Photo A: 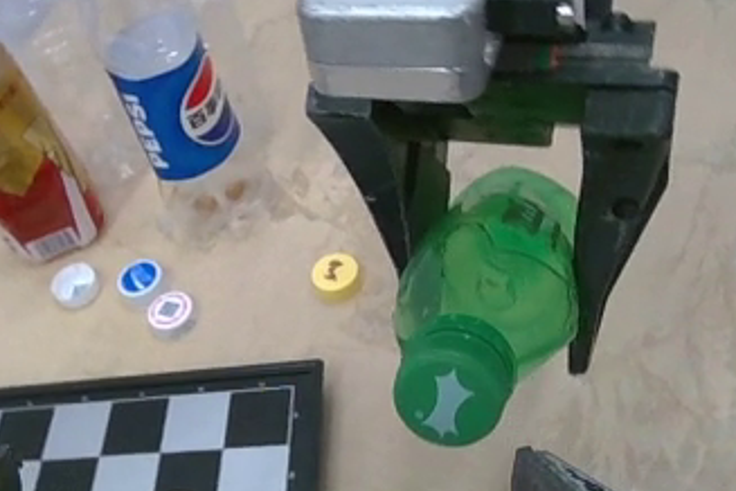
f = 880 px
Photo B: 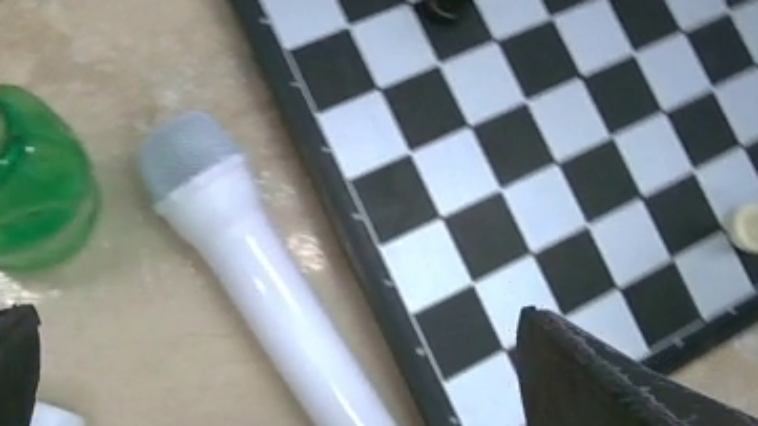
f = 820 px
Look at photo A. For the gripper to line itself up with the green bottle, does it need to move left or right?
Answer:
right
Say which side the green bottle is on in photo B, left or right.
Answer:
left
